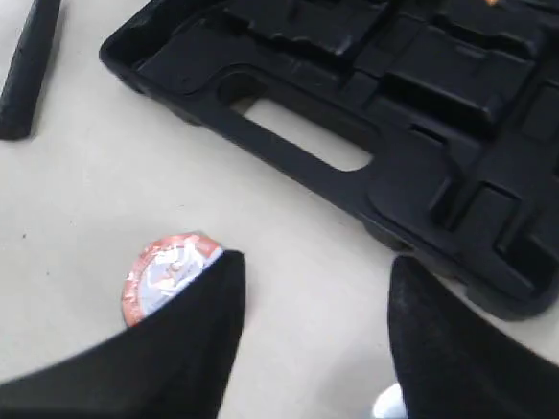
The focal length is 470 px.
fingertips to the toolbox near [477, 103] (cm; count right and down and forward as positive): [8.5, -2.3, 13.2]
